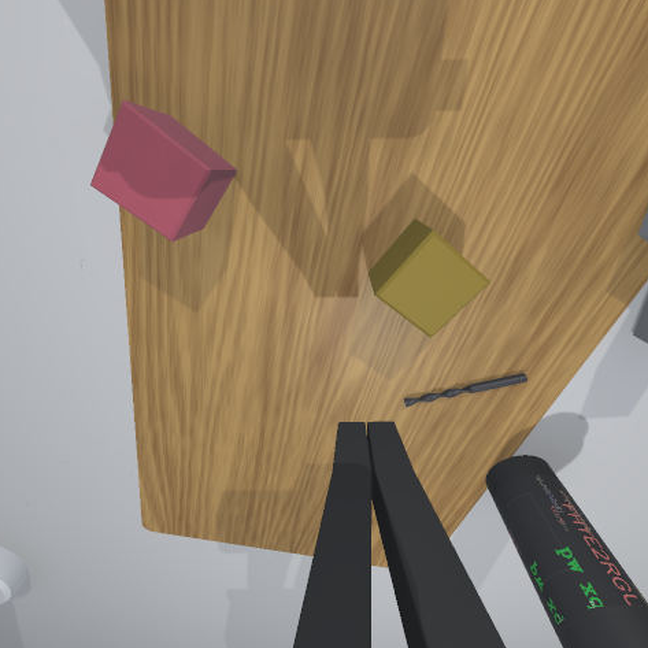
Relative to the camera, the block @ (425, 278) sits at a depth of 0.12 m.
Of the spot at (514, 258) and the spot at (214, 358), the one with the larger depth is the spot at (214, 358).
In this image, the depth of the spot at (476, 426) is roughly 0.20 m.
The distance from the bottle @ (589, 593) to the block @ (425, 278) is 0.18 m.
